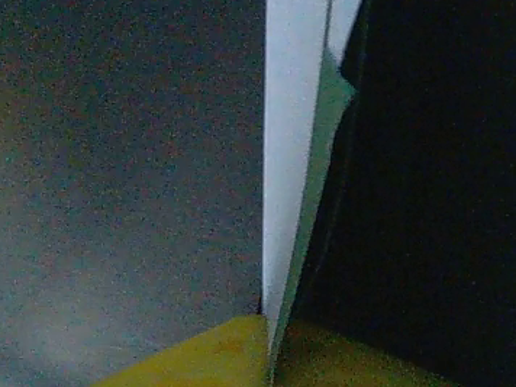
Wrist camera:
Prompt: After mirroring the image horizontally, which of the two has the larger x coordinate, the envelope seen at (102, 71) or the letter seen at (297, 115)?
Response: the envelope

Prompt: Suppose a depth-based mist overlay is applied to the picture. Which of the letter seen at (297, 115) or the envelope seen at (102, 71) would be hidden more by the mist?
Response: the envelope

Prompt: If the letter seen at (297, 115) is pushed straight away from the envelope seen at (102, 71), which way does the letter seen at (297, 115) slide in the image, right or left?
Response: right

